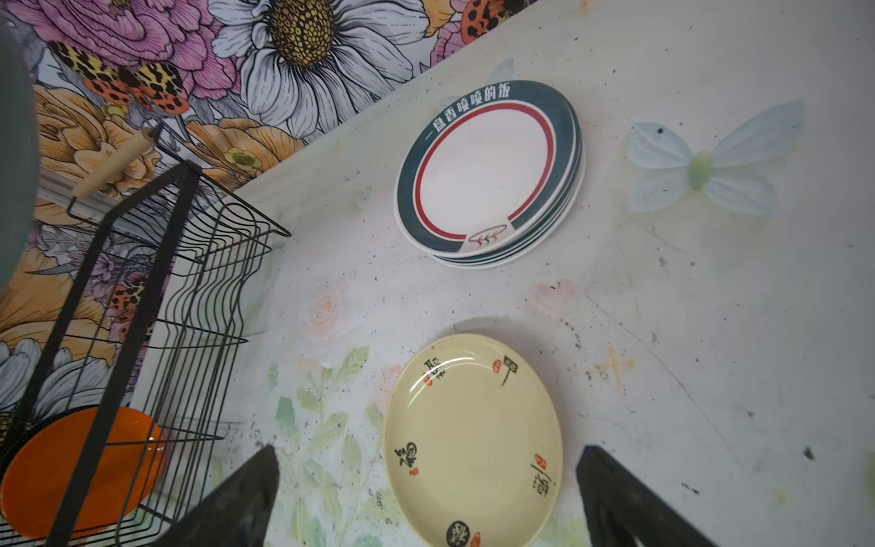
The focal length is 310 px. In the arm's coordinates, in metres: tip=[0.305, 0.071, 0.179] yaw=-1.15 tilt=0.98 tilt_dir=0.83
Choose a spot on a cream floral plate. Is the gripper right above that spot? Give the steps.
Cream floral plate: pixel (472, 439)
Going straight down, the gripper lands at: (537, 442)
Error right in the picture ≈ -0.053 m
Error up in the picture ≈ 0.001 m
Picture right, in the arm's axes = (cos(yaw), sin(yaw)) = (cos(-1.15), sin(-1.15)) = (0.408, -0.913)
Picture up, in the arm's axes = (-sin(yaw), cos(yaw)) = (0.913, 0.408)
Move = error right · picture right + error up · picture up = -0.053 · (0.408, -0.913) + 0.001 · (0.913, 0.408) = (-0.021, 0.049) m
Goal = tip + move = (0.305, 0.071) + (-0.021, 0.049) = (0.284, 0.120) m
Length of the move = √((-0.021)² + 0.049²) = 0.053 m
Lined up (within 0.02 m)? 0.053 ≥ 0.02, so no
